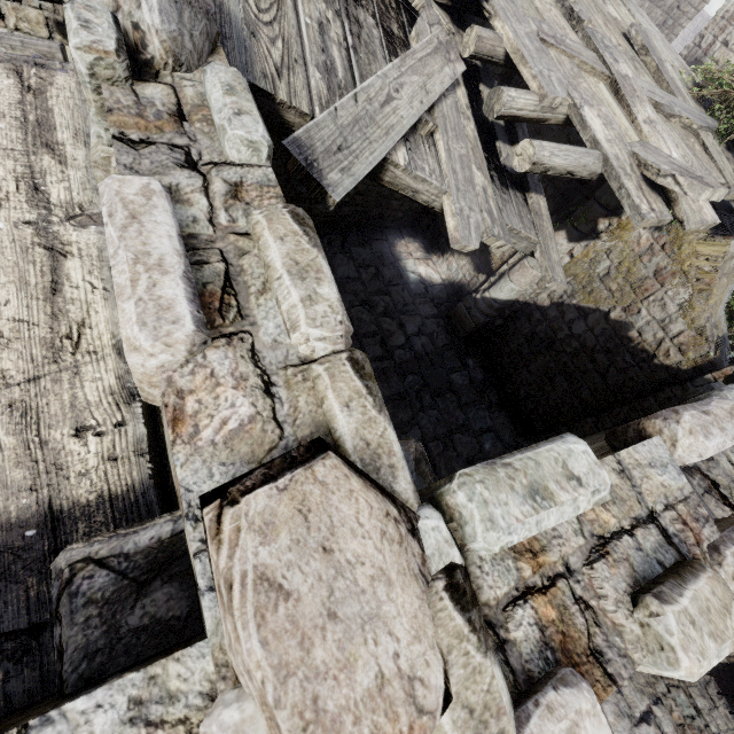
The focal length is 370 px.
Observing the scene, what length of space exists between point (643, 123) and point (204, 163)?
22.1 ft

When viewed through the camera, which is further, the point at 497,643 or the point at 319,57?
the point at 319,57

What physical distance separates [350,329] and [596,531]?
3.90ft

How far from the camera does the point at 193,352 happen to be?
1.10 m

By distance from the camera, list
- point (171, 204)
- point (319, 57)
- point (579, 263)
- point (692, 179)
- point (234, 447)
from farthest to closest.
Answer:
point (579, 263), point (692, 179), point (319, 57), point (171, 204), point (234, 447)

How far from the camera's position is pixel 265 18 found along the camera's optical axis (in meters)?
2.95

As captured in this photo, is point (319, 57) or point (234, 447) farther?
point (319, 57)

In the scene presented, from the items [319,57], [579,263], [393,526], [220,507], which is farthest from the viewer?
[579,263]

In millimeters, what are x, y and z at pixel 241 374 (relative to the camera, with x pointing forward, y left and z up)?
(1146, 392, -23)

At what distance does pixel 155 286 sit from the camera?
1104 millimetres

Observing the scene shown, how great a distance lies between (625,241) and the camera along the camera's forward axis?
834cm

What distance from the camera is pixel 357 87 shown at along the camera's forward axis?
3299mm

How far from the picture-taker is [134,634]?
1.01 m

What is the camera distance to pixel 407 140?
3910 mm

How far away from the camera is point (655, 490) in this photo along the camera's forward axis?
1608 millimetres

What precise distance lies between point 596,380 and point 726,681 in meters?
10.0

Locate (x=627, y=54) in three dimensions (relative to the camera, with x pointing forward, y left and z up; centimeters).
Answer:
(666, -474, 567)

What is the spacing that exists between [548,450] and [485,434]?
973 centimetres

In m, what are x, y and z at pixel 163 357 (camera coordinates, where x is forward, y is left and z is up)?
(1.05, 0.58, 0.03)

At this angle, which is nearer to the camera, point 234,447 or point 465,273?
point 234,447

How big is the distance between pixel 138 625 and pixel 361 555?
69 centimetres

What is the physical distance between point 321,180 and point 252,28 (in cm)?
130

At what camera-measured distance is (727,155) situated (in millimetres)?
6363
